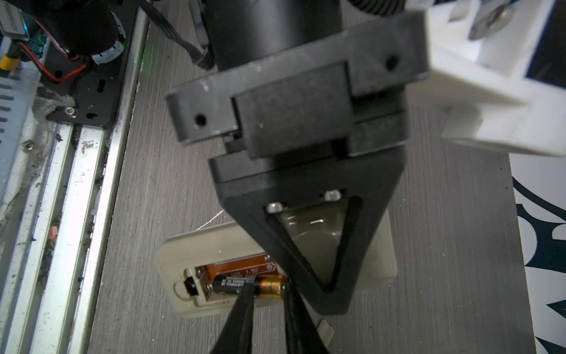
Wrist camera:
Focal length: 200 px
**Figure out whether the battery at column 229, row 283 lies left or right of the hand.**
left

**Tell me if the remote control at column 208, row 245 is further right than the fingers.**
no

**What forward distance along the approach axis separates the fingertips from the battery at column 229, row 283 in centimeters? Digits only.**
1.2

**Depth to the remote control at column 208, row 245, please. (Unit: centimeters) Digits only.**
10.9

